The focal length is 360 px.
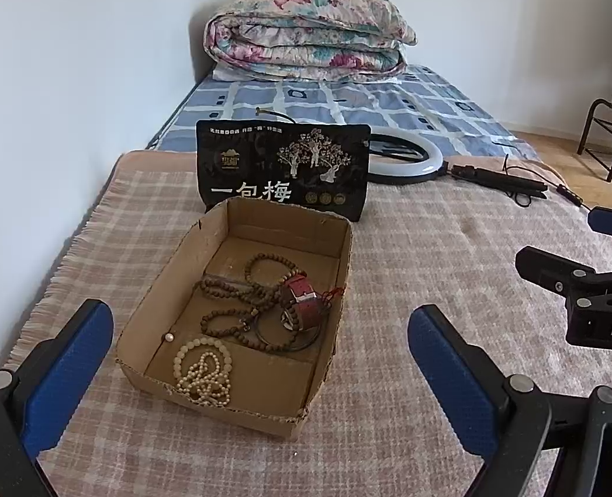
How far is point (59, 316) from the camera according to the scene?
1.131 ft

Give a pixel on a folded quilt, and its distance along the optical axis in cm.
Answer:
(306, 33), 106.8 cm

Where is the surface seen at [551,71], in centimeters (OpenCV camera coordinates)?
(151.3, -95.9, 158.2)

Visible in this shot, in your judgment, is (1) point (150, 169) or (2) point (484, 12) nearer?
(1) point (150, 169)

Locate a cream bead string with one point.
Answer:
(203,372)

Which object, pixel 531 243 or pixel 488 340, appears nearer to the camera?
pixel 488 340

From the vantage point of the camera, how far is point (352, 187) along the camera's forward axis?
494mm

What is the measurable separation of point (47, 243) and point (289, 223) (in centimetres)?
33.4

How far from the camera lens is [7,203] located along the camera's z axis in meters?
0.310

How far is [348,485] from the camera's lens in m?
0.259

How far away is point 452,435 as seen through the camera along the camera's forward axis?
291 mm

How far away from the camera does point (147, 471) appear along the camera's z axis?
24.7cm

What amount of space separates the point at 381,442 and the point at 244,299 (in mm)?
215

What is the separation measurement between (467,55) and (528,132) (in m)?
0.675

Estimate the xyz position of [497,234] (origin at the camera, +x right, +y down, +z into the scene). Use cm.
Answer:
(31.2, -1.3, 52.8)

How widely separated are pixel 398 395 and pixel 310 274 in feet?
0.598

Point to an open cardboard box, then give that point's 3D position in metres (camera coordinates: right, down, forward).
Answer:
(145,331), at (-0.150, 0.083, 0.314)

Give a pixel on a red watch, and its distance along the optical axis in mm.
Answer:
[303, 299], 340 mm

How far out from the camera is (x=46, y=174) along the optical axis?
388 millimetres

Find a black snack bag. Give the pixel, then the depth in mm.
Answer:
[283, 176], 491 mm

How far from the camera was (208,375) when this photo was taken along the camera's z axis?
0.312 meters

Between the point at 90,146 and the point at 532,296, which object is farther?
the point at 90,146
